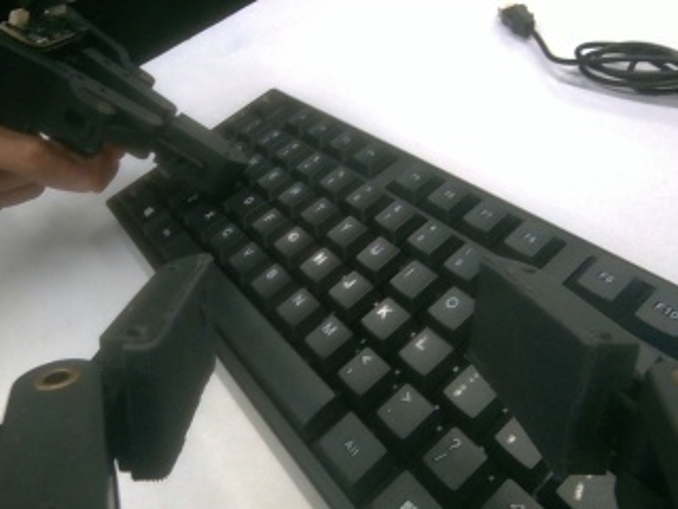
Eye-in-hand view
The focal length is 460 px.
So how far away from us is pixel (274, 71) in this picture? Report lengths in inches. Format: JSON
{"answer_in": 13.8}
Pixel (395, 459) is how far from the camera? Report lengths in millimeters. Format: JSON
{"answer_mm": 139}
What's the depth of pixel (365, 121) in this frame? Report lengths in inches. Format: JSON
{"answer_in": 11.2}
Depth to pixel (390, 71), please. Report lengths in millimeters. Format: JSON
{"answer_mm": 317}
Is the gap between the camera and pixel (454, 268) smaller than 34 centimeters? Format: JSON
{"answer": true}
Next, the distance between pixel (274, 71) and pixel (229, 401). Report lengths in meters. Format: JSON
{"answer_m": 0.263}
